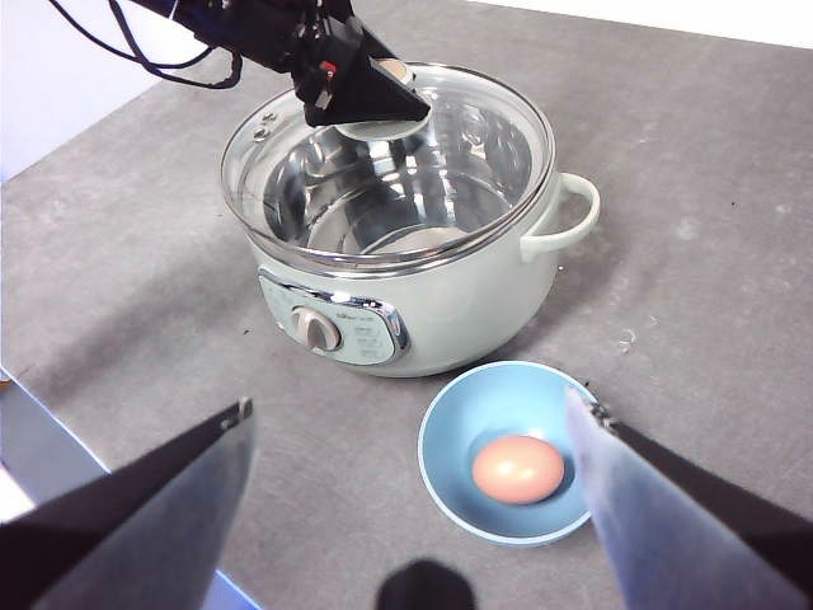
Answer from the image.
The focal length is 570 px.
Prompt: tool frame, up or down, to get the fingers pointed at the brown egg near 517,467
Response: down

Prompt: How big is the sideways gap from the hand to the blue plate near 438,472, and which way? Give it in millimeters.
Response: right by 15 mm

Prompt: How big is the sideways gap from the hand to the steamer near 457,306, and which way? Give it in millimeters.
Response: right by 28 mm

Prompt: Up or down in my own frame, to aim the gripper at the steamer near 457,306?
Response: down

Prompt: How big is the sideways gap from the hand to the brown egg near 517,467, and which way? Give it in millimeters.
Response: right by 65 mm

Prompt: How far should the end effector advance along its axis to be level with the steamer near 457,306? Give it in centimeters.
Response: 23.6 cm

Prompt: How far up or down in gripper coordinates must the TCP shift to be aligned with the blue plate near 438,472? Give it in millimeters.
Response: down by 162 mm

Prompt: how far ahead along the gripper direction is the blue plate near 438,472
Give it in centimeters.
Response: 18.9 cm

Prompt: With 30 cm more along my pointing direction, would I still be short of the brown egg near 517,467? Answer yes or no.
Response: no

